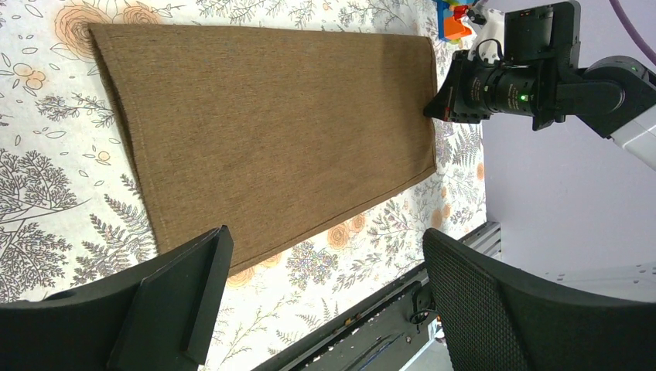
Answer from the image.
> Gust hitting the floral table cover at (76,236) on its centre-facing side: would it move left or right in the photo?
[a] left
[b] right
a
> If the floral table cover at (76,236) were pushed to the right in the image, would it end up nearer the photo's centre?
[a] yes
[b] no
a
